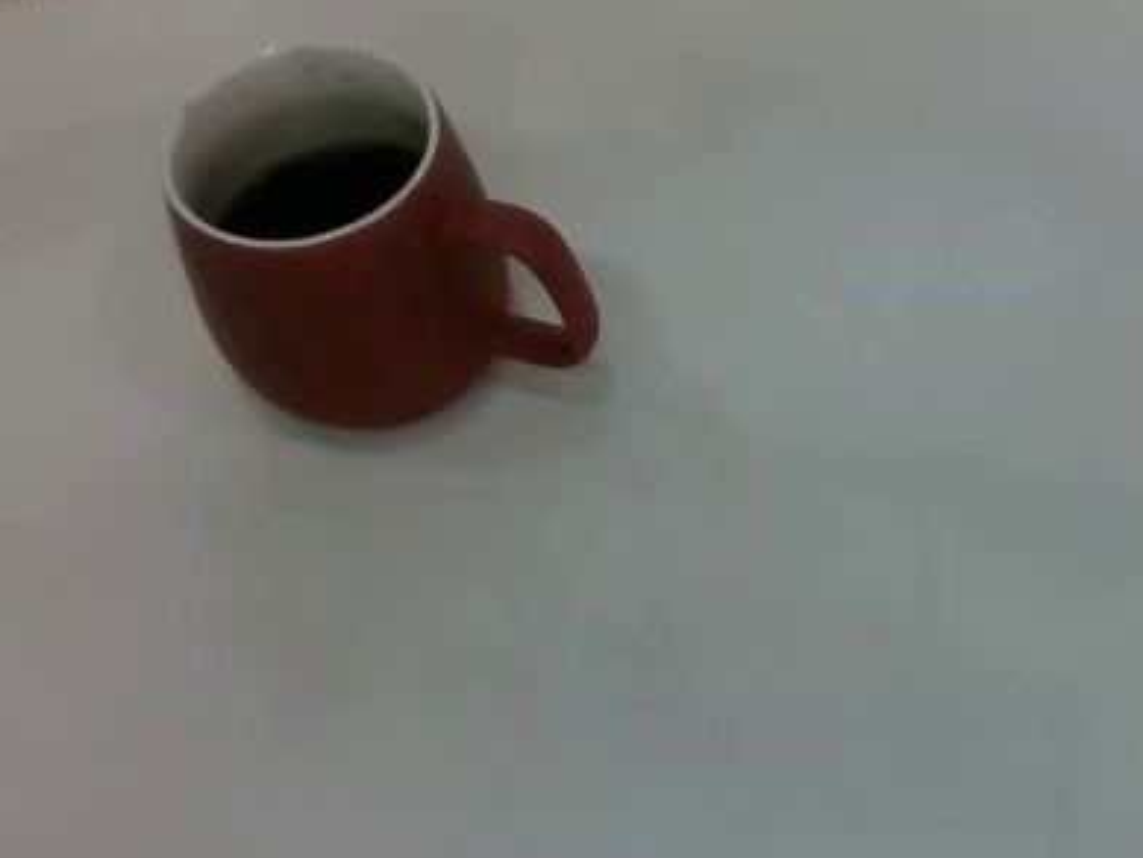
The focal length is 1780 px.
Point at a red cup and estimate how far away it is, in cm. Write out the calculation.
Position in the image: (368, 321)
Edge pixels: (306, 47), (434, 410)
Apparent span = sqrt((434 - 306)^2 + (410 - 47)^2) = 385 px
True span ≈ 11.3 cm
Distance = focal length * true span / apparent span = 1780 * 11.3 / 385 = 52.2 cm
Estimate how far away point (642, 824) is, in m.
0.503
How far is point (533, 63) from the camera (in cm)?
65.4
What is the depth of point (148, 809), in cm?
50.6
